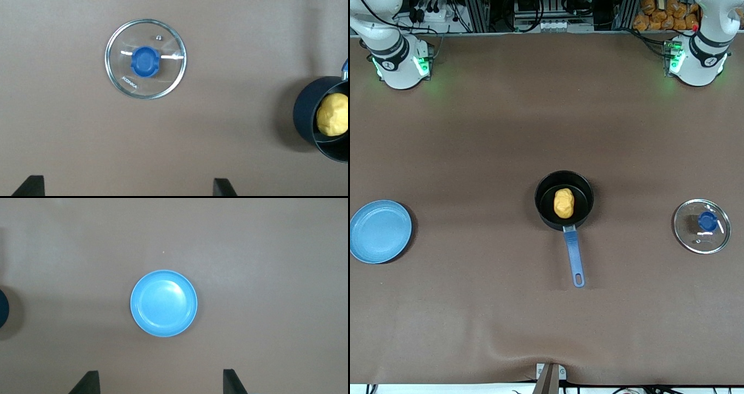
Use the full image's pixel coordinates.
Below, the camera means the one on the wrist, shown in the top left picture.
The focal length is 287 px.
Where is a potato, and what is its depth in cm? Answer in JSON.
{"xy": [336, 115], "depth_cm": 57.2}
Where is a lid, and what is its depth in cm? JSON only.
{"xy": [145, 58], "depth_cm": 56.4}
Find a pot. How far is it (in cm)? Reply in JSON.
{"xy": [304, 116], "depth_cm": 59.5}
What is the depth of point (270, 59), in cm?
61.9
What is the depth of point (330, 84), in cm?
56.1
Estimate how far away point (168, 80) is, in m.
0.625
